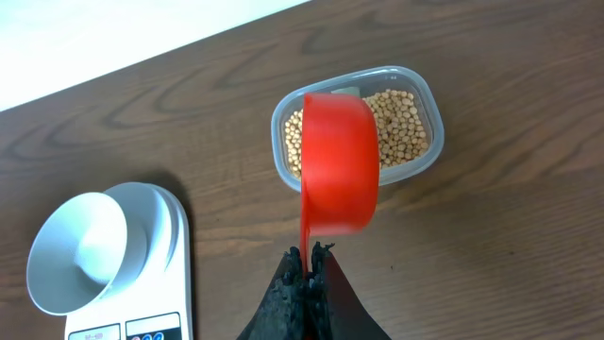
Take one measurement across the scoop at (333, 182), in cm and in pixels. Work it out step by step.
True size ≈ 2.6 cm
Edge pixels: (301, 182), (377, 184)
Size in pixels = √((377 - 301)² + (184 - 182)²) = 76 px
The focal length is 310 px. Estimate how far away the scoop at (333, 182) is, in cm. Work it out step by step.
Distance from the camera = focal length × true size / size in pixels = 310 × 2.6 / 76 = 10.6 cm
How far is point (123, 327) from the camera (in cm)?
32.9
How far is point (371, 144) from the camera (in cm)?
10.3
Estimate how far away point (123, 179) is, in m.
0.430
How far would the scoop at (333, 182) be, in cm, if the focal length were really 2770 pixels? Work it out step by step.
Distance from the camera = focal length × true size / size in pixels = 2770 × 2.6 / 76 = 94.8 cm
